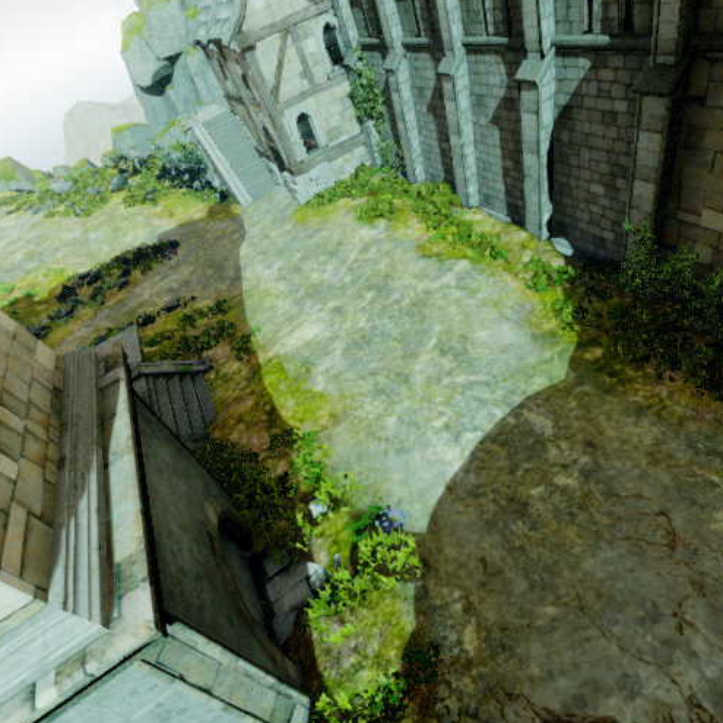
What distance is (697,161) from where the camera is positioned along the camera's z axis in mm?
9723

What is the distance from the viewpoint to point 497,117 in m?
14.3

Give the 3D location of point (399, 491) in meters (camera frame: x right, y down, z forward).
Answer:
(0.84, 2.78, 10.46)

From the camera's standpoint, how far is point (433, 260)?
15486 mm

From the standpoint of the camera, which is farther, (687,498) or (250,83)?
(250,83)

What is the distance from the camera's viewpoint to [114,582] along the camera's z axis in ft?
16.2

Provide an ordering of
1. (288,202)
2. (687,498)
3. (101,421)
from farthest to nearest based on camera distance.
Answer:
(288,202) > (687,498) > (101,421)

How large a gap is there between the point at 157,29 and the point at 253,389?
28027 millimetres

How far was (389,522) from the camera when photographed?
10.2 m

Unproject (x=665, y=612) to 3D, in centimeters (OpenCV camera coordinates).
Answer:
(481, 392, 771)

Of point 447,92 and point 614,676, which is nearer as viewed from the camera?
point 614,676

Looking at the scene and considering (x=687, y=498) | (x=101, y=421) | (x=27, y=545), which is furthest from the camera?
(x=687, y=498)

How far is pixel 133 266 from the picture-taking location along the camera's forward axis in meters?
23.8

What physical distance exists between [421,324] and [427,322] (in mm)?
192

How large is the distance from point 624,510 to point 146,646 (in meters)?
8.06

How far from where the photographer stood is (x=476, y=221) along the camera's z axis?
650 inches

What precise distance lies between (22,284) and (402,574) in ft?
87.3

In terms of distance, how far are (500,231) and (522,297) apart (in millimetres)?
3259

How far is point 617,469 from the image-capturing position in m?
9.41

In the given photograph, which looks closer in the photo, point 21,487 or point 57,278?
point 21,487

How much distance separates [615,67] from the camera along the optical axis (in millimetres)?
10154

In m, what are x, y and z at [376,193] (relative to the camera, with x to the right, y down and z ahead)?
(0.67, -7.62, 20.44)

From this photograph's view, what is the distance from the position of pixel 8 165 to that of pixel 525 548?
55.5 m
